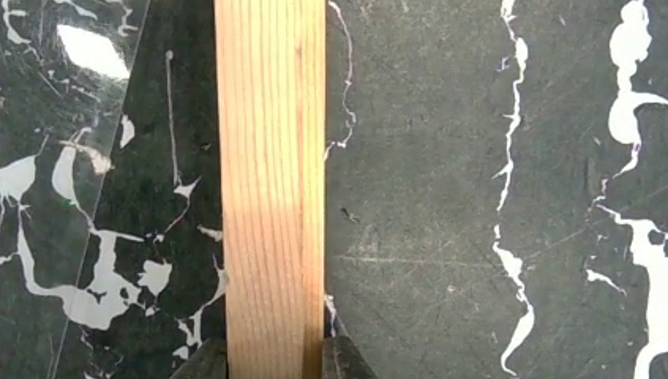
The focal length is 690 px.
deeper object, the point at (195, 371) vs the point at (534, 220):
point at (534, 220)
depth at the point at (566, 19) (centimeters):
14.3
the point at (534, 220)–the point at (566, 19) distance (centimeters):
4.1
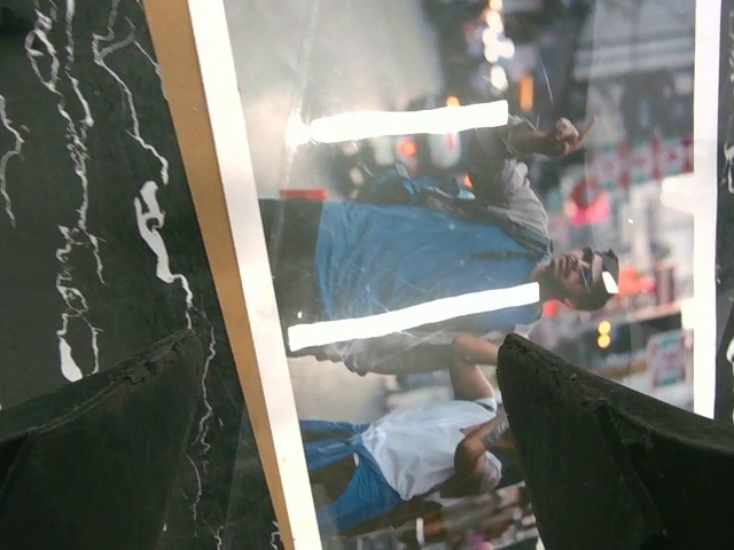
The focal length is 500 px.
deeper object, the point at (18, 274) vs the point at (240, 493):
point at (240, 493)
depth at the point at (365, 222) (centimeters):
27.2
the point at (365, 222)–the point at (497, 276) distance (centimeters):
8.6
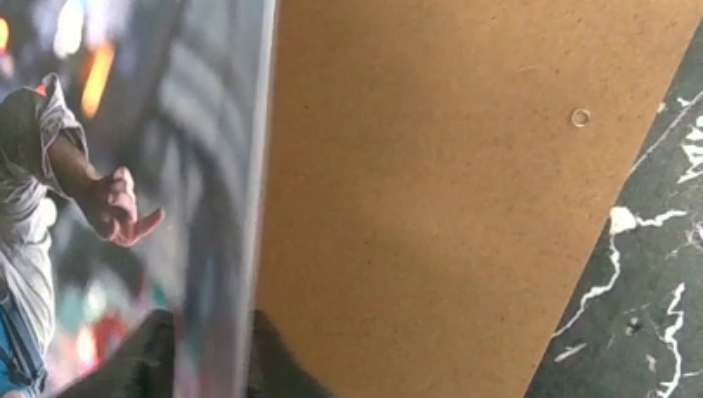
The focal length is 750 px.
depth at the point at (551, 234) (centimeters):
17.1
the point at (277, 166)–the point at (670, 75) distance (centimeters):
8.7
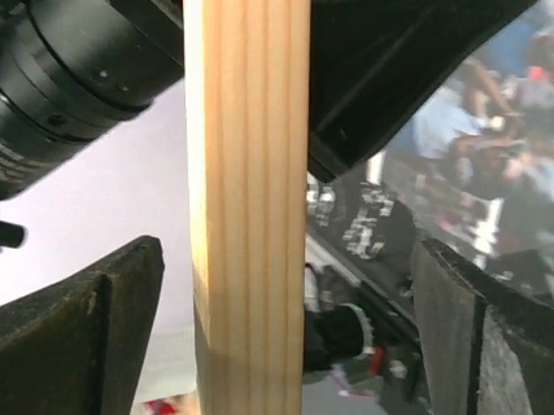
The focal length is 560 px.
depth at the point at (91, 257) (centimeters):
82.5
the point at (322, 123)–the point at (217, 263) distance (centimeters):
6.5
